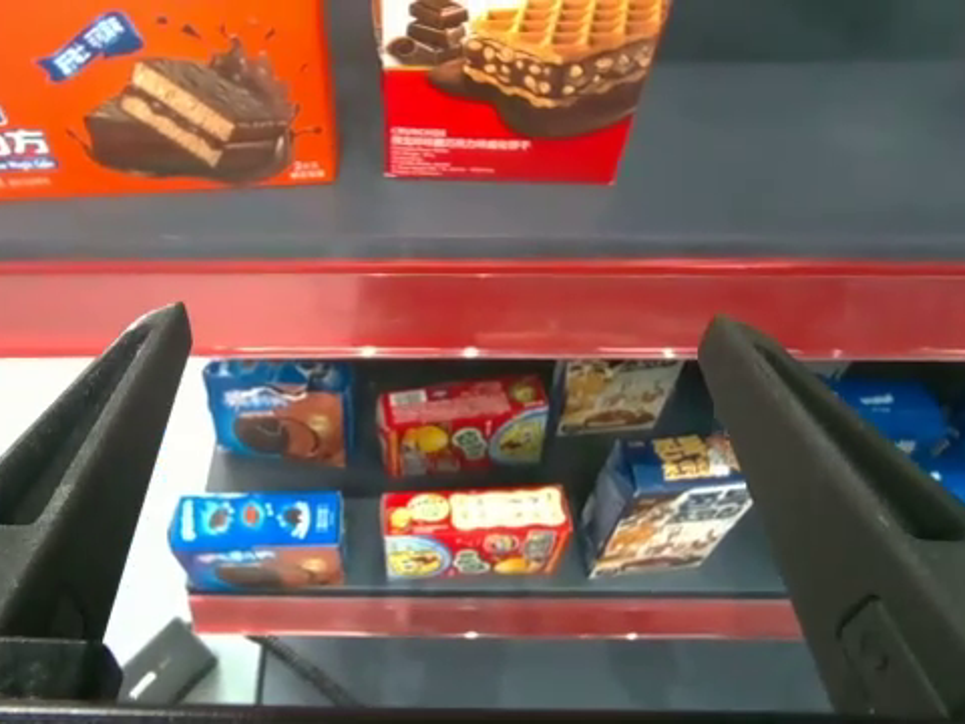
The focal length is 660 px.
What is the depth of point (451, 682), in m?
0.913
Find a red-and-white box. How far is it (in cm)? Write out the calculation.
Pixel: (515, 73)
Edge pixels: (384, 91), (640, 91)
Apparent size = 640 − 384 = 256 px
Physical size ≈ 9.4 cm
Depth = focal length × physical size ÷ apparent size = 660 × 9.4 ÷ 256 = 24.2 cm
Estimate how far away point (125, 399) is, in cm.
9.8
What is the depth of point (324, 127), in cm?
25.1
